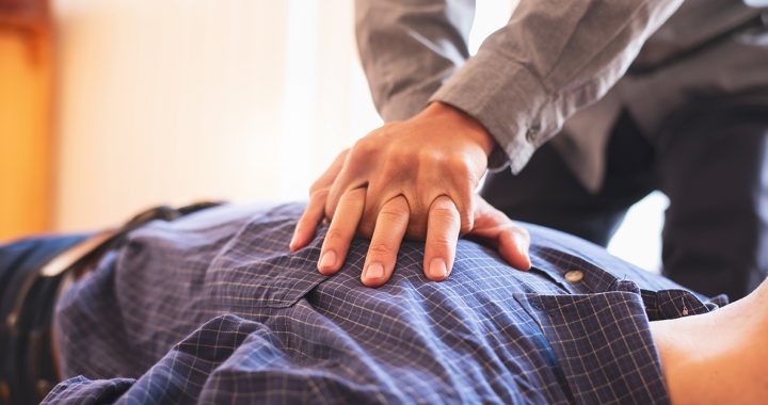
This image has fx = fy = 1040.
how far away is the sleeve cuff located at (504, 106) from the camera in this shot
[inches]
36.9 inches or so.
